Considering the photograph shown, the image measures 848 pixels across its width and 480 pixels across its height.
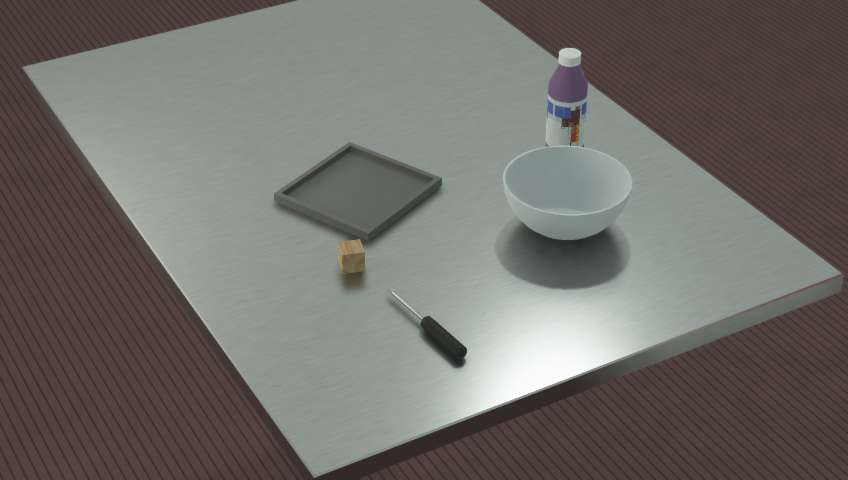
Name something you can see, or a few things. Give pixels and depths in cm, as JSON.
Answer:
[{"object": "bottle", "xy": [567, 102], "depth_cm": 205.0}, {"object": "screwdriver", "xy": [435, 330], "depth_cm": 176.6}]

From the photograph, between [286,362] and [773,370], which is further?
[773,370]

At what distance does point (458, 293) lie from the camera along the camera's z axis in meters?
1.851

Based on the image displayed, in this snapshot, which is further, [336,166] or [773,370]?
[773,370]

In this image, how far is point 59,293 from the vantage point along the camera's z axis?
321.9 cm

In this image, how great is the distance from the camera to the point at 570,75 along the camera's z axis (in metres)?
2.037

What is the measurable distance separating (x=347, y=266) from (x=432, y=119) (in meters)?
0.393

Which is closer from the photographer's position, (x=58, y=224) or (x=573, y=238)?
(x=573, y=238)

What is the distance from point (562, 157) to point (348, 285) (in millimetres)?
354

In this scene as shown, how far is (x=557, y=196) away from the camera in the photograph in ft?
6.591

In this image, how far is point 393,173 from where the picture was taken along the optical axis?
2.069 meters

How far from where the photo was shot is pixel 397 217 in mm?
1982

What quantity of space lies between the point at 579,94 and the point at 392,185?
0.926 feet

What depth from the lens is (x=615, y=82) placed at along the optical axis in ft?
13.013

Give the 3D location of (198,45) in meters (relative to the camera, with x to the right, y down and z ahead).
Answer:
(-0.356, -0.307, 2.384)

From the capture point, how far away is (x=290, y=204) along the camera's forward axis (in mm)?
2002

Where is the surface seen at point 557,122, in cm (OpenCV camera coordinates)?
(18.3, -16.1, 207.2)

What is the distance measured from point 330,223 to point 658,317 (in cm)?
44.9
